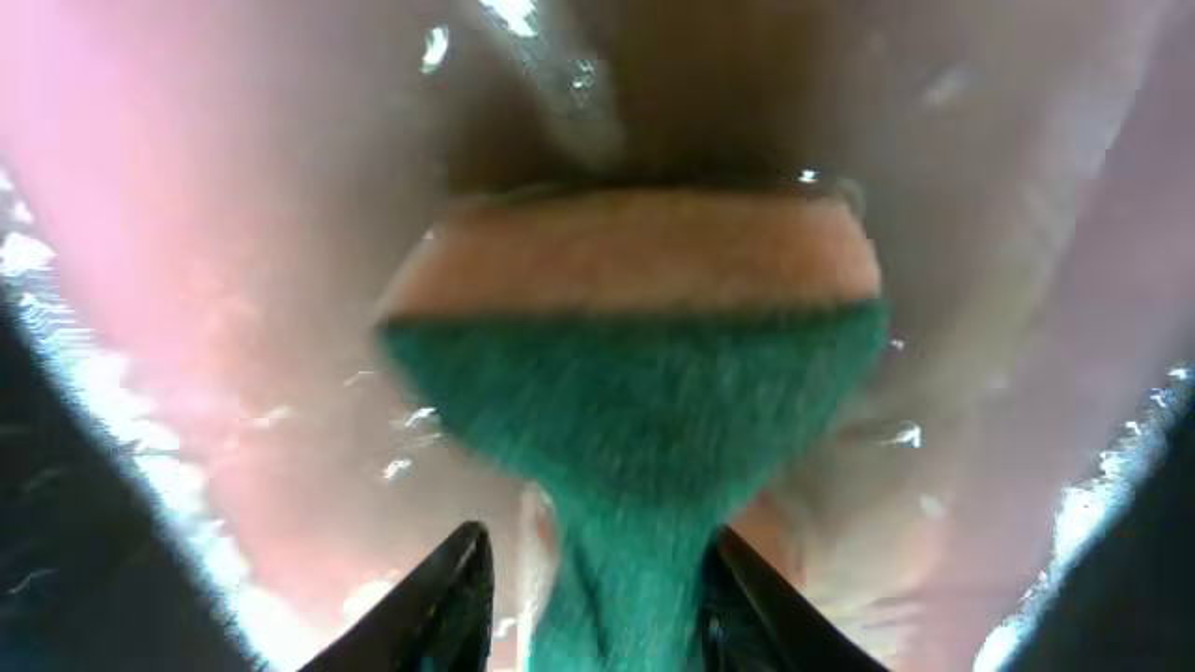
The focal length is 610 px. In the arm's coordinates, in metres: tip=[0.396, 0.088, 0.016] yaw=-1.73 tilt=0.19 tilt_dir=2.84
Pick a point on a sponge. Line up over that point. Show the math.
Sponge: pixel (632, 329)
Where the gripper would land: (594, 473)
Error right in the picture ≈ 0.005 m
Error up in the picture ≈ 0.047 m
Picture right, in the arm's axes = (cos(yaw), sin(yaw)) = (cos(-1.73), sin(-1.73)) = (-0.159, -0.987)
Picture up, in the arm's axes = (-sin(yaw), cos(yaw)) = (0.987, -0.159)
Move = error right · picture right + error up · picture up = 0.005 · (-0.159, -0.987) + 0.047 · (0.987, -0.159) = (0.046, -0.012) m
Goal = tip + move = (0.396, 0.088) + (0.046, -0.012) = (0.442, 0.076) m
Distance to move = √(0.046² + (-0.012)²) = 0.048 m
Lined up before the move (within 0.02 m)? 0.048 ≥ 0.02, so no
